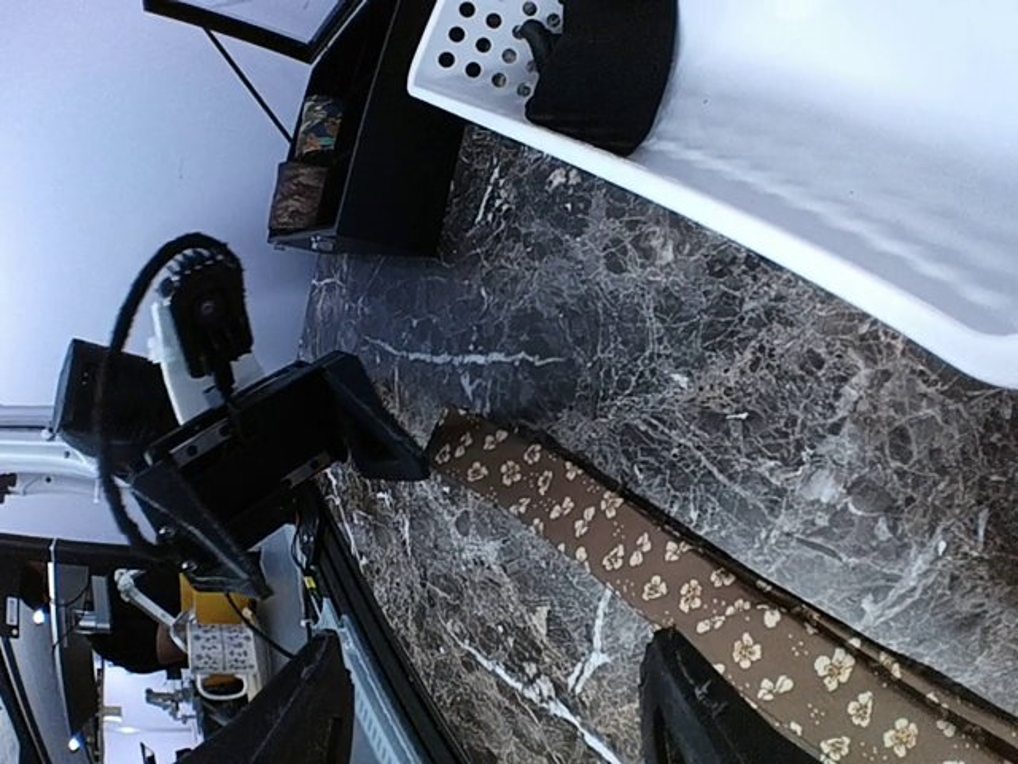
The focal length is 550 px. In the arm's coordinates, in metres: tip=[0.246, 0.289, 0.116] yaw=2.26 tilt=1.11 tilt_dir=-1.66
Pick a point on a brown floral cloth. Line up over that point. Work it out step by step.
Brown floral cloth: pixel (853, 701)
Spot straight below the gripper: (763, 588)
Error right in the picture: about 0.032 m
Error up in the picture: about -0.035 m
Picture right, in the arm's axes = (cos(yaw), sin(yaw)) = (cos(2.26), sin(2.26)) = (-0.636, 0.772)
Picture up, in the arm's axes = (-sin(yaw), cos(yaw)) = (-0.772, -0.636)
Move = error right * picture right + error up * picture up = 0.032 * (-0.636, 0.772) + (-0.035) * (-0.772, -0.636) = (0.007, 0.047) m
New position = tip + move = (0.246, 0.289) + (0.007, 0.047) = (0.253, 0.336) m
Length of the move = sqrt(0.007^2 + 0.047^2) = 0.048 m
Already lined up (within 0.02 m)? 0.048 >= 0.02, so no
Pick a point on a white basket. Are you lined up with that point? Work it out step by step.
White basket: pixel (835, 136)
Spot straight below the gripper: (763, 588)
Error right in the picture: about 0.050 m
Error up in the picture: about 0.140 m
Picture right, in the arm's axes = (cos(yaw), sin(yaw)) = (cos(2.26), sin(2.26)) = (-0.636, 0.772)
Picture up, in the arm's axes = (-sin(yaw), cos(yaw)) = (-0.772, -0.636)
Move = error right * picture right + error up * picture up = 0.050 * (-0.636, 0.772) + 0.140 * (-0.772, -0.636) = (-0.140, -0.050) m
New position = tip + move = (0.246, 0.289) + (-0.140, -0.050) = (0.106, 0.239) m
Length of the move = sqrt((-0.140)^2 + (-0.050)^2) = 0.149 m
Lined up (within 0.02 m)? 0.149 >= 0.02, so no
